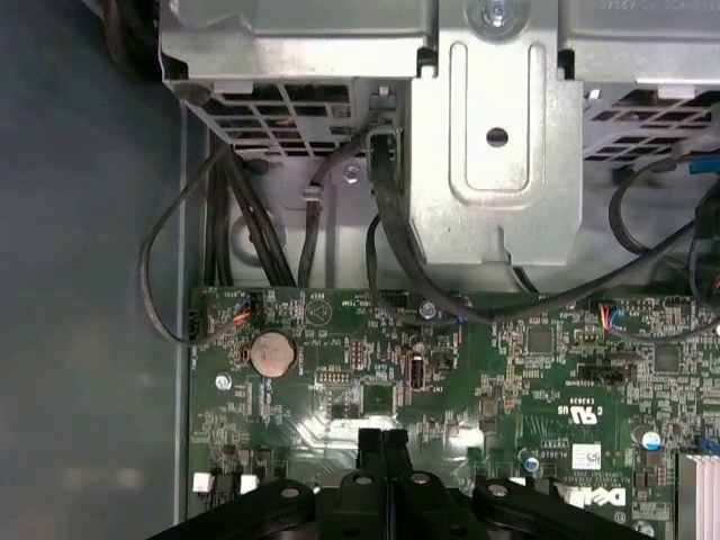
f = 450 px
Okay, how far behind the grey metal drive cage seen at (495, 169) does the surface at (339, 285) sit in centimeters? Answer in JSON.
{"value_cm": 9.6}
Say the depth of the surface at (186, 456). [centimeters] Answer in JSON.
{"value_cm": 20.7}
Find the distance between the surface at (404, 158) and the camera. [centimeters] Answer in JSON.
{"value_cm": 13.2}
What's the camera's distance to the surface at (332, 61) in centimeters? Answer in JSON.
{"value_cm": 12.8}
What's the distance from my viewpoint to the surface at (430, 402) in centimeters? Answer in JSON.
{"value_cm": 20.5}
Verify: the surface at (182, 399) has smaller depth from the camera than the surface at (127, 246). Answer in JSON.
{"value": false}
